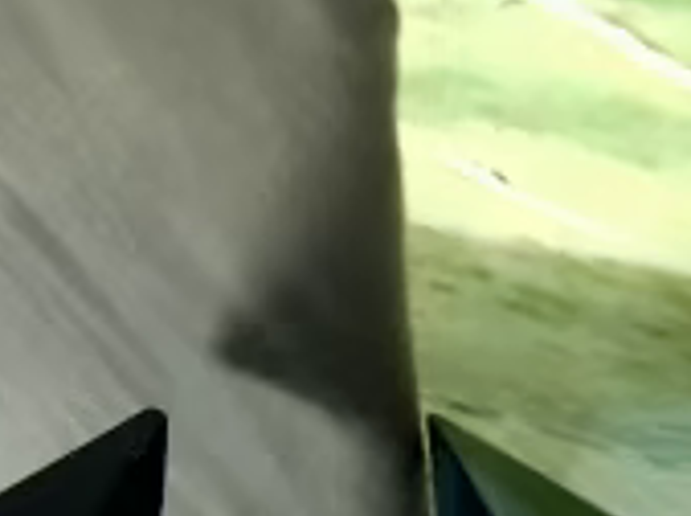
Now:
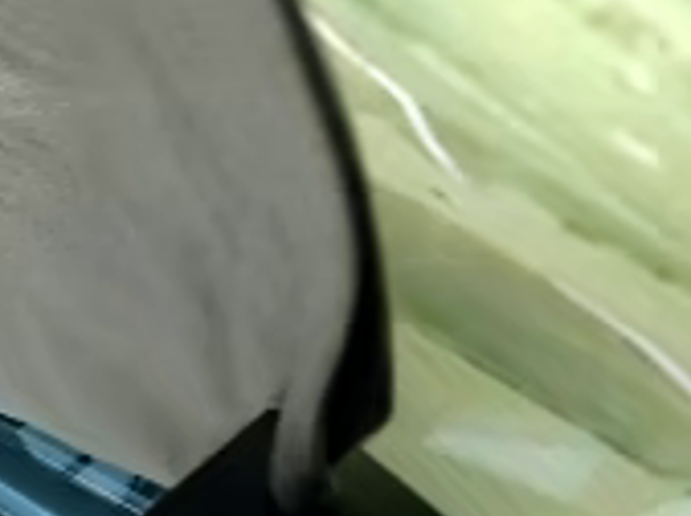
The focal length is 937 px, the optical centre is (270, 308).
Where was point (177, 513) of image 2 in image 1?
on the gripper
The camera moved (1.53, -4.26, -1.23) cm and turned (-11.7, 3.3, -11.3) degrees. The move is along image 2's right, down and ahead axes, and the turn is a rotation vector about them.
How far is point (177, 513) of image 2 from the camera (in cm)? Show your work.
In image 1: it moves with the camera, so can't triangulate
Depth by eye ~ 14.3 cm
